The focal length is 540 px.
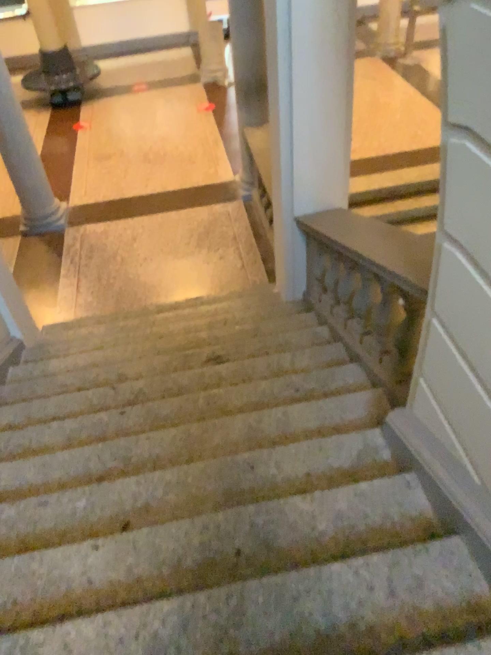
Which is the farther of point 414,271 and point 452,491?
point 414,271

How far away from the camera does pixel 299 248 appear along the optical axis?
4.17m

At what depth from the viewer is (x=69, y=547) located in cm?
202

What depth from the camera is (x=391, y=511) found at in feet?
6.48

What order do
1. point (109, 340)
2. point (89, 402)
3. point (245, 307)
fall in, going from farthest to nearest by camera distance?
point (245, 307)
point (109, 340)
point (89, 402)

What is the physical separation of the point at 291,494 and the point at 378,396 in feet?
2.72

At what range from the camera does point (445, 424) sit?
1.83 meters

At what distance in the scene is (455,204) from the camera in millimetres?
1506

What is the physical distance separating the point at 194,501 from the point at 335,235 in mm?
1686

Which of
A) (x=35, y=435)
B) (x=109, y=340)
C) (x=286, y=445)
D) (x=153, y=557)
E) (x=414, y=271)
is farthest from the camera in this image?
(x=109, y=340)

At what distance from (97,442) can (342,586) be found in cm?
158

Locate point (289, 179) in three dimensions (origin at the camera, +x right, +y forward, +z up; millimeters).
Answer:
(309, 3744, 977)

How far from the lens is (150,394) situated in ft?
10.9

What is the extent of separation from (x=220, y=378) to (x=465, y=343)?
2.02 m

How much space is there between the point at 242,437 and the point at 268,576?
909 mm

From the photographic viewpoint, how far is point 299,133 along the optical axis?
352 cm

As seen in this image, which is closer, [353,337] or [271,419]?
[271,419]

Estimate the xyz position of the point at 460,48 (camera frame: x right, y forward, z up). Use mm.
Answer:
(537, 1346, 675)

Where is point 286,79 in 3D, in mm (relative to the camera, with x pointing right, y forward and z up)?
(256, 3301, 1469)

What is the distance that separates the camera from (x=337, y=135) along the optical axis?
3.61 meters

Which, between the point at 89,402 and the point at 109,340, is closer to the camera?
the point at 89,402

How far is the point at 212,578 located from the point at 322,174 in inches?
107

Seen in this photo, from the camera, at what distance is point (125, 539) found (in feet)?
6.67
